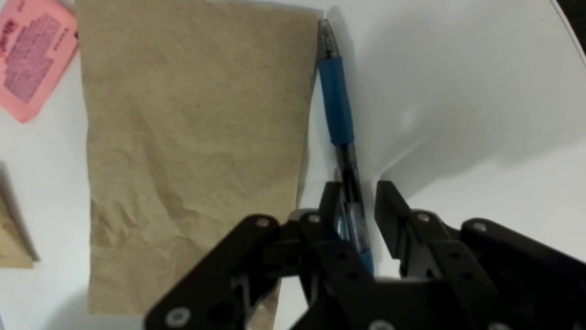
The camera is 15.6 cm above the table.
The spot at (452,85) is 0.0 cm above the table.
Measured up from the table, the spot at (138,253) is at 1.7 cm.
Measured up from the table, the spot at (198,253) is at 1.7 cm.
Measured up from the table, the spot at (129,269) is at 1.9 cm.
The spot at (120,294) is 2.2 cm above the table.
